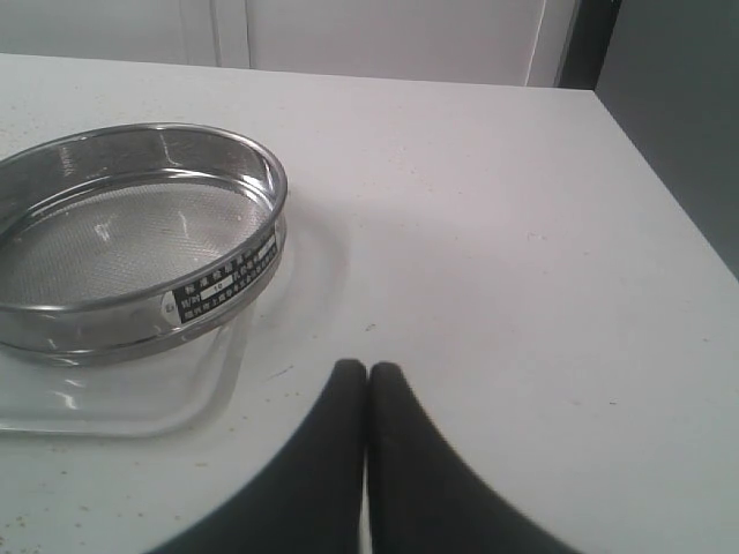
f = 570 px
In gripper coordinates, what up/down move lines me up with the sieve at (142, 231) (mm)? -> 57 down
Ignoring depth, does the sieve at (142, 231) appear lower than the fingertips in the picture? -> no
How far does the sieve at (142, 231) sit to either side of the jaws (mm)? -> 157 to the left
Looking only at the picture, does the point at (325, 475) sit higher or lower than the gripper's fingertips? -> lower
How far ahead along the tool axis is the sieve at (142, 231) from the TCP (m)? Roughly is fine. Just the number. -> 0.29
